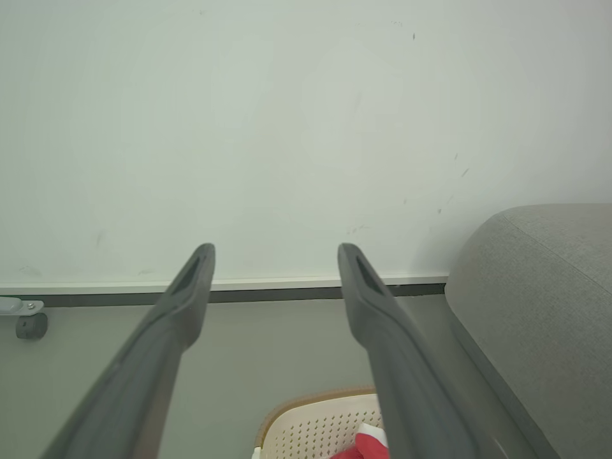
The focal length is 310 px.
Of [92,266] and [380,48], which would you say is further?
[92,266]

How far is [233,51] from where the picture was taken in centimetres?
51.4

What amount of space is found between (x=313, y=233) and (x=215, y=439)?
444 millimetres

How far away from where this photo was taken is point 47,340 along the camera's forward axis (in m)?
0.591

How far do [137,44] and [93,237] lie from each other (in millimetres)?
390

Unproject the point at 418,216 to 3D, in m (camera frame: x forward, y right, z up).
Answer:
(0.738, 0.256, 0.029)

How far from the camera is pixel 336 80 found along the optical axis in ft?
1.858

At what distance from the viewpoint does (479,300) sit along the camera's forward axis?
0.590 metres

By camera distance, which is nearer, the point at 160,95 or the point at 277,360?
the point at 160,95

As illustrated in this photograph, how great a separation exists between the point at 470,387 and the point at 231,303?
54.1 centimetres

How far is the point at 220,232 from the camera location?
0.667 meters

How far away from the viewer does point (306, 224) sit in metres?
0.696

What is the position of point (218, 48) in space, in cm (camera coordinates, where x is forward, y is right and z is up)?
(50.8, -14.4, 30.0)

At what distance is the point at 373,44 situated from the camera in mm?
550

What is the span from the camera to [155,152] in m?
0.563

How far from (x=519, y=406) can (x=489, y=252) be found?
257 millimetres

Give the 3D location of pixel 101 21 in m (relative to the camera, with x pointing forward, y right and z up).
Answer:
(0.455, -0.319, 0.327)

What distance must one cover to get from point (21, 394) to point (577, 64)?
122.6 cm

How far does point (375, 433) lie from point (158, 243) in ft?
1.775

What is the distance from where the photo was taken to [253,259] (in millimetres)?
715

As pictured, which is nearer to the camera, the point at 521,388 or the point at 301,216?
the point at 521,388
